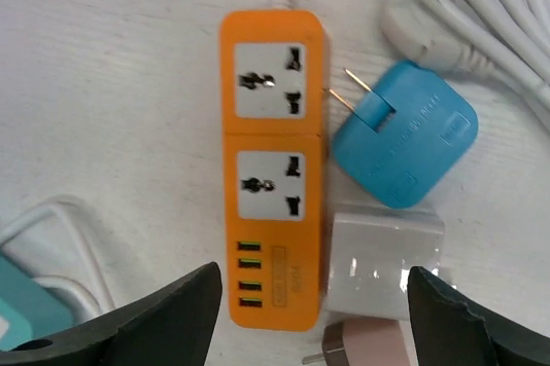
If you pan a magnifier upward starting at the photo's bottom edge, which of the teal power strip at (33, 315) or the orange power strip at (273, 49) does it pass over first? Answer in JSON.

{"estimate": "the teal power strip"}

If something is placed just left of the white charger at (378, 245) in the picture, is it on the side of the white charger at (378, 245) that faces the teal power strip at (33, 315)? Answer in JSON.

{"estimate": "yes"}

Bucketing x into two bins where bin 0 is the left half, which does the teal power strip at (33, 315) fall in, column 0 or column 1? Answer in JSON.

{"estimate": "column 0"}

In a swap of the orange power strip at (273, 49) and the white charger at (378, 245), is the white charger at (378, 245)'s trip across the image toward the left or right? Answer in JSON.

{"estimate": "left"}

